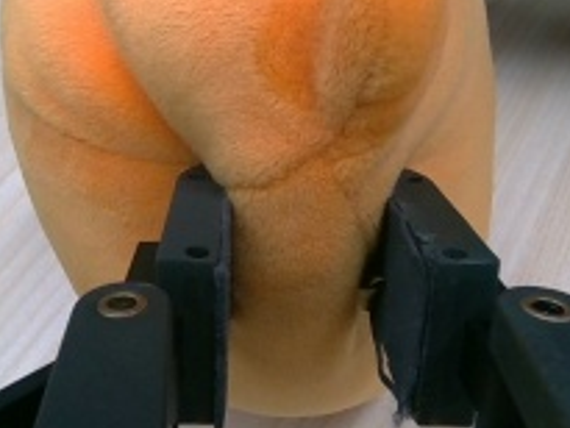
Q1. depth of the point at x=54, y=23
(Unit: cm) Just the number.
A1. 8.9

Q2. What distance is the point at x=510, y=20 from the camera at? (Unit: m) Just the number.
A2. 0.276

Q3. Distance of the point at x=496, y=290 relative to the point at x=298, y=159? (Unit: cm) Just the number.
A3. 3.1

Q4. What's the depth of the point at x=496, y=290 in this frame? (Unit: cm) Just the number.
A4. 8.0

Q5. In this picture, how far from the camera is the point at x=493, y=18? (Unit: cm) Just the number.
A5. 27.7

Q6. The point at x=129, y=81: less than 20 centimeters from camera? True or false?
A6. true

